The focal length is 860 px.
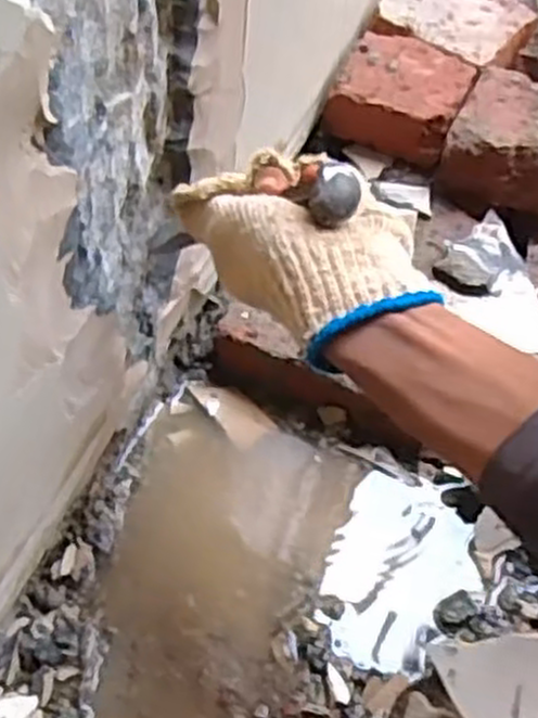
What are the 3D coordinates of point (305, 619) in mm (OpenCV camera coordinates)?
(21, 151, 508)

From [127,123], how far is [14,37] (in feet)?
0.451

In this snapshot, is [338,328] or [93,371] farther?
[93,371]

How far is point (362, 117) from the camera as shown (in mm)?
687

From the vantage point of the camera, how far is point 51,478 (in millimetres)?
442

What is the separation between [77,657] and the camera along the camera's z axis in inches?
18.80

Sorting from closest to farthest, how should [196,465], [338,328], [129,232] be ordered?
[338,328]
[129,232]
[196,465]

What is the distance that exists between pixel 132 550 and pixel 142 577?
1.9cm

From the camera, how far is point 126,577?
1.706 ft

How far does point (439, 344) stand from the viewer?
34.6 cm

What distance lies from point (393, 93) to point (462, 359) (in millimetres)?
401

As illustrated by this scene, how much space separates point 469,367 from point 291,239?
3.67 inches

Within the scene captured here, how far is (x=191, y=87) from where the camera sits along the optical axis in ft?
1.481

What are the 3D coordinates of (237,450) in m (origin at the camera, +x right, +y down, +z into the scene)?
(-0.022, 0.062, 0.584)

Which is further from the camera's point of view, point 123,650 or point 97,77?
point 123,650

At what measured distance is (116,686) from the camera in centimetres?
48.0

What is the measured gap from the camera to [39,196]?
1.107 ft

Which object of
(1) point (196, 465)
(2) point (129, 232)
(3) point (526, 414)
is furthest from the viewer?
(1) point (196, 465)

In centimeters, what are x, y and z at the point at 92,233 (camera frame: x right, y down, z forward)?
(-8.8, -6.2, 42.2)

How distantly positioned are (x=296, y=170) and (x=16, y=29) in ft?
0.534

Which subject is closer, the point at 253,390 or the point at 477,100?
the point at 253,390

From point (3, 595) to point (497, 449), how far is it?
10.11 inches

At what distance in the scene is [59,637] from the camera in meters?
0.478
